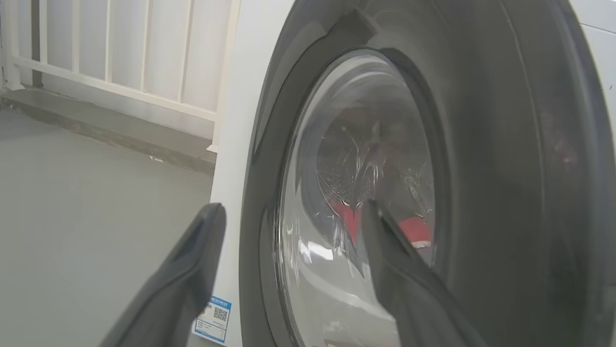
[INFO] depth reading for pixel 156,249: 90.7cm
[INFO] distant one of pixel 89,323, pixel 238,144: pixel 89,323
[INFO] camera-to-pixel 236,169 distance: 51.7cm
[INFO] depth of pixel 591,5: 38.1cm
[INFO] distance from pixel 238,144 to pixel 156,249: 55.5cm
